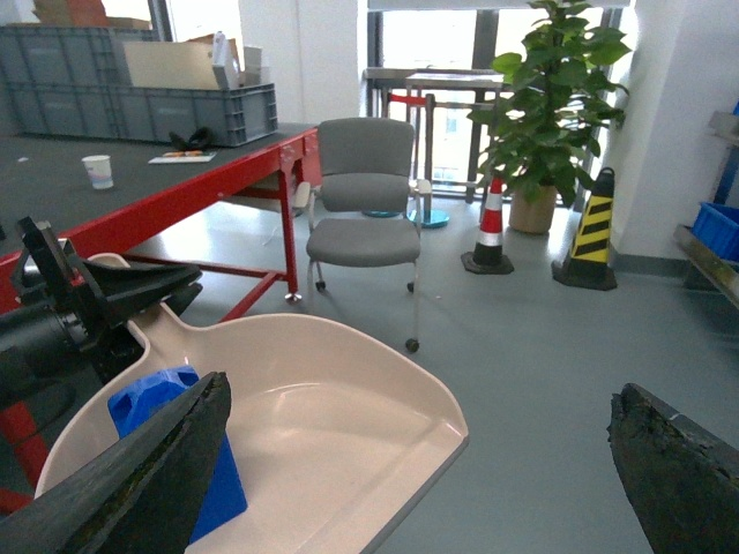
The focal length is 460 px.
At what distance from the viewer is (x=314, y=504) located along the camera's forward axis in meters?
0.268

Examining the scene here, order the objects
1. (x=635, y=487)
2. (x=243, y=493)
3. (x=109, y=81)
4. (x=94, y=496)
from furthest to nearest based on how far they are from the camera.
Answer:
(x=109, y=81), (x=243, y=493), (x=635, y=487), (x=94, y=496)

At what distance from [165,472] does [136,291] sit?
0.267 m

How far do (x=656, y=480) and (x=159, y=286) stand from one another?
0.312 metres

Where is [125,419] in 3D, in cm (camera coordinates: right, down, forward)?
(-12.6, 6.6, 23.0)

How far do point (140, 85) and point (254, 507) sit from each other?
2.060 m

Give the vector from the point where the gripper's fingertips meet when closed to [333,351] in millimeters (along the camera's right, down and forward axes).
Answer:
(-41, 23, 230)

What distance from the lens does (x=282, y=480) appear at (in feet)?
0.921

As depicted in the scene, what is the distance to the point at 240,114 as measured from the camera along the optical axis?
182.9 cm

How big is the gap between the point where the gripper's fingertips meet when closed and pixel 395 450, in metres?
0.213

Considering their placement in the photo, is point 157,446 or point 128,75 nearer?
point 157,446

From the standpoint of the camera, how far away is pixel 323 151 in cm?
203.0

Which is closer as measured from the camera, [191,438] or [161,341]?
[191,438]

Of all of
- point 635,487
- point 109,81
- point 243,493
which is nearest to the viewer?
point 635,487

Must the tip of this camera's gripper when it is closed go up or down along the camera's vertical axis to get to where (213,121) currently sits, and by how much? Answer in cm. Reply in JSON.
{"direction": "up", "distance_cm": 67.7}

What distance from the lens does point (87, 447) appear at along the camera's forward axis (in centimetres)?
24.8

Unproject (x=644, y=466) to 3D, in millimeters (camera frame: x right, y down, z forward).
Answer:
(50, 34, 86)

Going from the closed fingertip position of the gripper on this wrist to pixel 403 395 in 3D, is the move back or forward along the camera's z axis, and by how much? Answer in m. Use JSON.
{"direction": "forward", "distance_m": 0.217}

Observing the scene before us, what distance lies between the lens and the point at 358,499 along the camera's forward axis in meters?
0.270

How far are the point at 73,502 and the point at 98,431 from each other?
230 millimetres

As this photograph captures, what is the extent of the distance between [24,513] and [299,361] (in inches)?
10.84

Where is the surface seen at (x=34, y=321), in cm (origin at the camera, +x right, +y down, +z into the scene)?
(-21.4, 2.1, 28.7)

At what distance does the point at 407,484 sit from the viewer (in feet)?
0.897

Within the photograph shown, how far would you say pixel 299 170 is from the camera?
2116 millimetres

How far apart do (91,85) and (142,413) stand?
2188 mm

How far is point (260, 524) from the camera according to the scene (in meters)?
0.258
